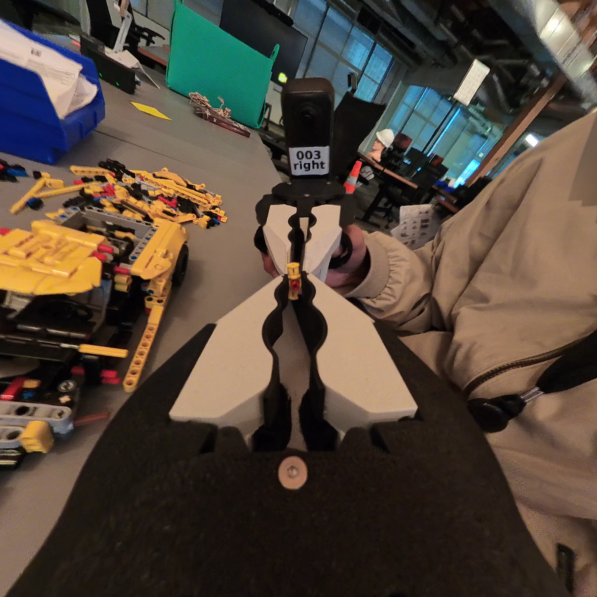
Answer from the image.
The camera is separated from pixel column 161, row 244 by 22.6 cm.
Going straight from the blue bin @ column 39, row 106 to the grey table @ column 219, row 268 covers 26.5 cm.
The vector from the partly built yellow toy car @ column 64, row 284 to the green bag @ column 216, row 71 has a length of 128.6 cm.
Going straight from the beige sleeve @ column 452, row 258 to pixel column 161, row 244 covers 36.0 cm.
